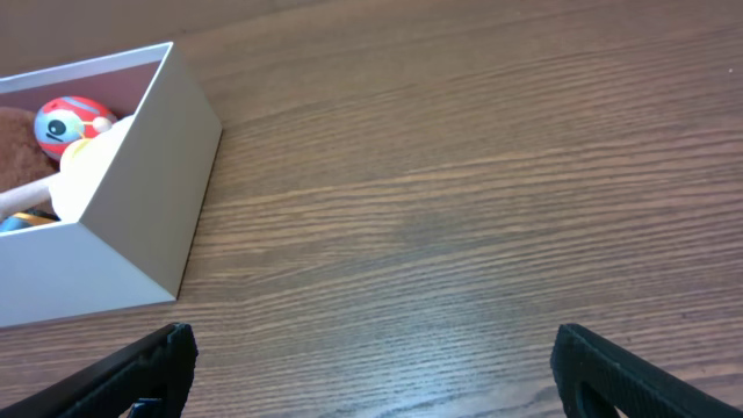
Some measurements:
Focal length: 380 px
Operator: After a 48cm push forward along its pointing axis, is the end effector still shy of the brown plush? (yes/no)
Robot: no
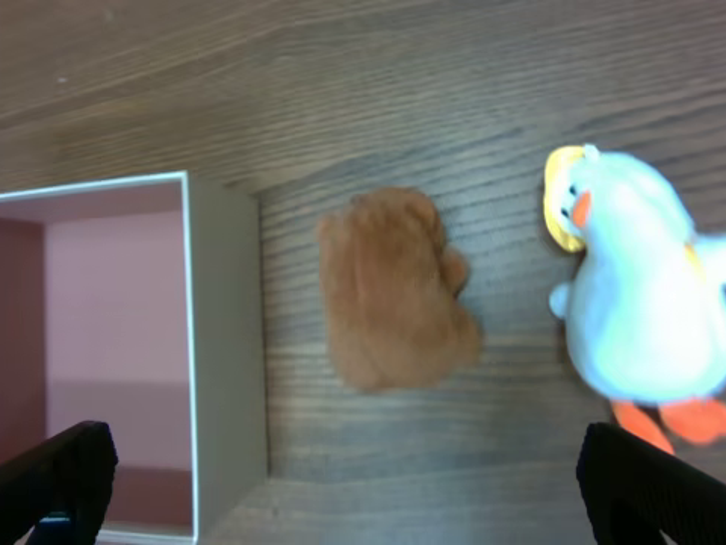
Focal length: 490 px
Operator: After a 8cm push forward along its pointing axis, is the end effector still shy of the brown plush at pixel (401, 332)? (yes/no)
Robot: yes
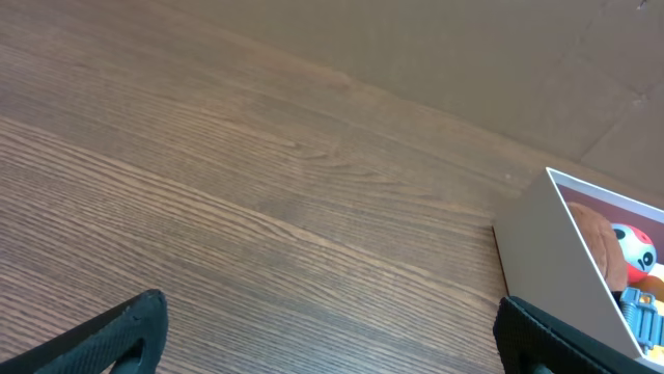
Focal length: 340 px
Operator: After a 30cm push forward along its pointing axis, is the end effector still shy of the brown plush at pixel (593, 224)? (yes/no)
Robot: no
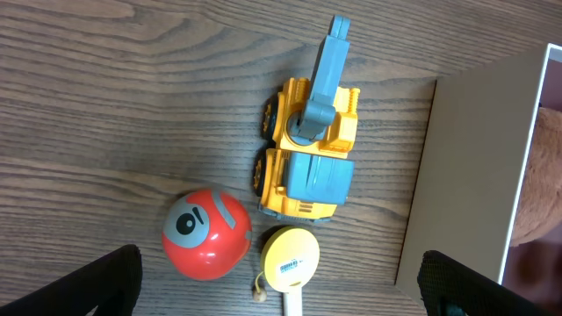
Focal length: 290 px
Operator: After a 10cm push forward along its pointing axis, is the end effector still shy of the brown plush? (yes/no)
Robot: no
